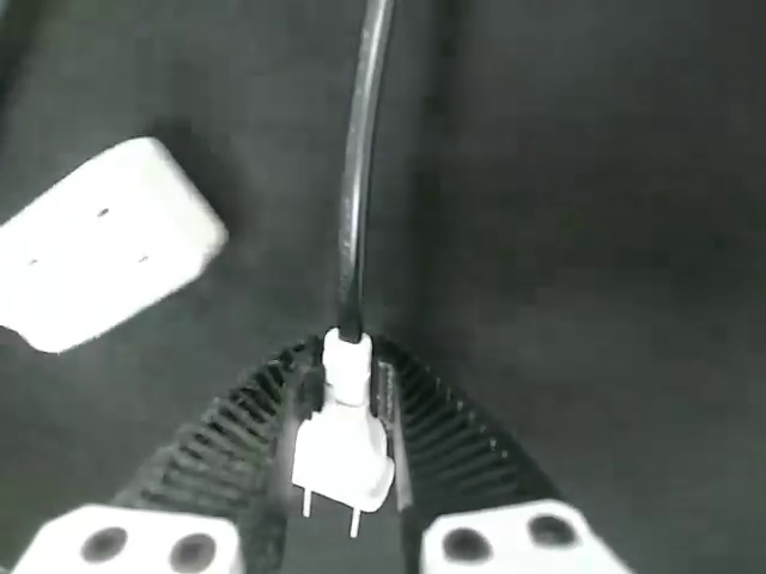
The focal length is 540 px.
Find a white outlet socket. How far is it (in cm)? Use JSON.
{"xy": [102, 239], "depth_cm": 11.9}
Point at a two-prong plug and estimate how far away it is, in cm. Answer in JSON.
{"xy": [344, 452], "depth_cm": 12.8}
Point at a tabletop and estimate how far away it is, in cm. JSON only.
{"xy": [599, 179], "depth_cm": 12.3}
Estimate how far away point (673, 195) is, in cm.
12.4
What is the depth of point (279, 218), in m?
0.13
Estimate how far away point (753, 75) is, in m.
0.11
